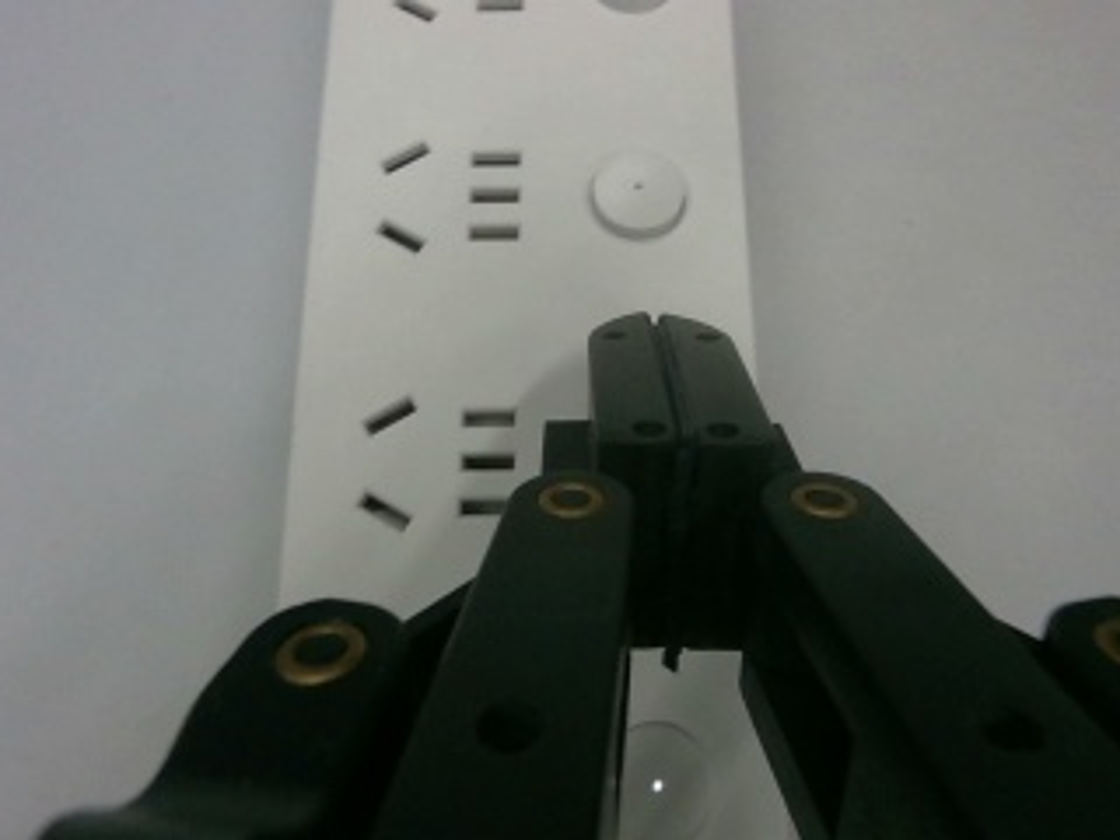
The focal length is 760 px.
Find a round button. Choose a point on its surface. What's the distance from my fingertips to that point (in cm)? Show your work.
Where the fingertips would meet: at (670, 433), depth ≈ 11.2 cm
Round button: at (642, 190), depth ≈ 11.8 cm
Forward = object depth − fingertip depth = 11.8 − 11.2 = 0.6 cm
Right of the fingertips ≈ -0.4 cm
Down from the fingertips ≈ -3.8 cm
Distance = √(forward² + right² + down²) = √(0.6² + (-0.4)² + (-3.8)²) = 3.9 cm
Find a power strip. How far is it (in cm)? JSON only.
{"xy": [533, 215], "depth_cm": 11.9}
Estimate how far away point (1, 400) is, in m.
0.142
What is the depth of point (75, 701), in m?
0.129
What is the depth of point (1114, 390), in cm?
14.3
